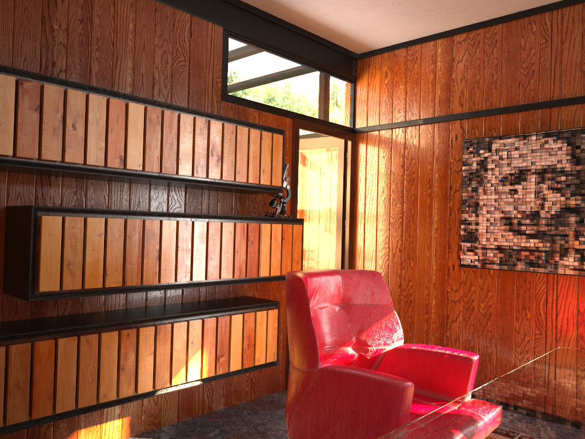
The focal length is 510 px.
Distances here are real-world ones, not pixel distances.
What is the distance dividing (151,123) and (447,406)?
179 cm

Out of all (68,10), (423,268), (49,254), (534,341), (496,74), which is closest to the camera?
(49,254)

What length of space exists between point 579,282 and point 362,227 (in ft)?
5.25

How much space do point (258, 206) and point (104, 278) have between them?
131 cm

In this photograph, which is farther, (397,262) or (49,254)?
(397,262)

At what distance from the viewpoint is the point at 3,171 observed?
225 centimetres

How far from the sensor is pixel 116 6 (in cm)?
263

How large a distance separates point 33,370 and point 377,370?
56.9 inches

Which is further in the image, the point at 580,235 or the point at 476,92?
the point at 476,92

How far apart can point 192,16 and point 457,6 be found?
5.45ft

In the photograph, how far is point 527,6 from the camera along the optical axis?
3.19 metres

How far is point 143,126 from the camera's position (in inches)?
94.4

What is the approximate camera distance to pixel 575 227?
9.73ft

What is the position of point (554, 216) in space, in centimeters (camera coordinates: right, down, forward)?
(157, -2, 305)

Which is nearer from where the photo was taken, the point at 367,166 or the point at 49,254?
the point at 49,254

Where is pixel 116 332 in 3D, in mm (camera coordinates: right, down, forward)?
(-803, 514, 2309)

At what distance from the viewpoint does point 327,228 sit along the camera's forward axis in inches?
166

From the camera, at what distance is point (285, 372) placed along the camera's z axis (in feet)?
11.7

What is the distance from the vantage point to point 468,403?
4.94 feet

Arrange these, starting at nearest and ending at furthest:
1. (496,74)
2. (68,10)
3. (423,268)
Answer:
(68,10)
(496,74)
(423,268)

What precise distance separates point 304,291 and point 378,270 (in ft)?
6.97

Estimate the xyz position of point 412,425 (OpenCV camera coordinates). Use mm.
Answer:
(312, 537, 1321)

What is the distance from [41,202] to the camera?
237 cm
